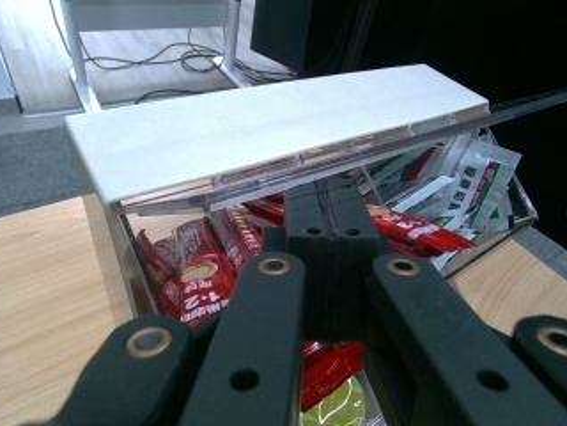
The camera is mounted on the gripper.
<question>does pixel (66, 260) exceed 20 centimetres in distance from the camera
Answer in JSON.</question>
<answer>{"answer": true}</answer>
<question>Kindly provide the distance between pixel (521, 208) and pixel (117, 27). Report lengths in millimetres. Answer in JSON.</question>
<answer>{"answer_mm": 1863}</answer>
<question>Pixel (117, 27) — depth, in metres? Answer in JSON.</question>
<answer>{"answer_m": 1.690}</answer>
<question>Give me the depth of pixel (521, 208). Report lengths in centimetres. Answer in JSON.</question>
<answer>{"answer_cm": 26.8}</answer>
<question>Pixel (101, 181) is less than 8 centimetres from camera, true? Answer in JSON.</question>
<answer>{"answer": false}</answer>
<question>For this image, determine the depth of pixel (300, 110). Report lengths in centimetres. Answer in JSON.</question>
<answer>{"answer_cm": 21.7}</answer>
